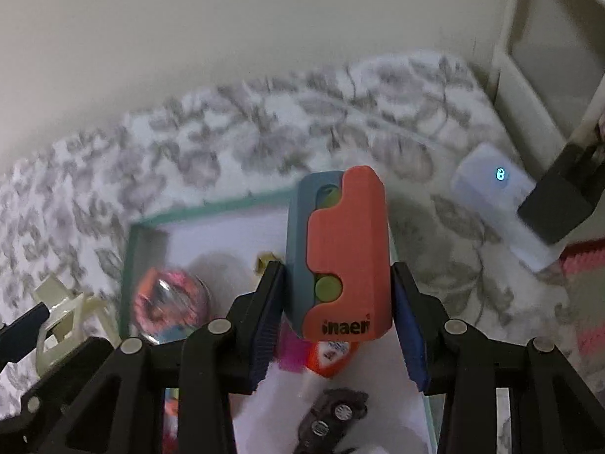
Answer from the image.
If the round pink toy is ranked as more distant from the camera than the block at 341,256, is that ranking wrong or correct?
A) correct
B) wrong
A) correct

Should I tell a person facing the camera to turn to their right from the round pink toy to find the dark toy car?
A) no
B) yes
A) no

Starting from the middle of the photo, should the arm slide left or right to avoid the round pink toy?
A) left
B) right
B) right

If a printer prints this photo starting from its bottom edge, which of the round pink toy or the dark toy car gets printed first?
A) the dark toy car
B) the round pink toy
A) the dark toy car

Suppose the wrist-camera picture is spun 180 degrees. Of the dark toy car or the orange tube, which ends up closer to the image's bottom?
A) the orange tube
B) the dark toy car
A) the orange tube

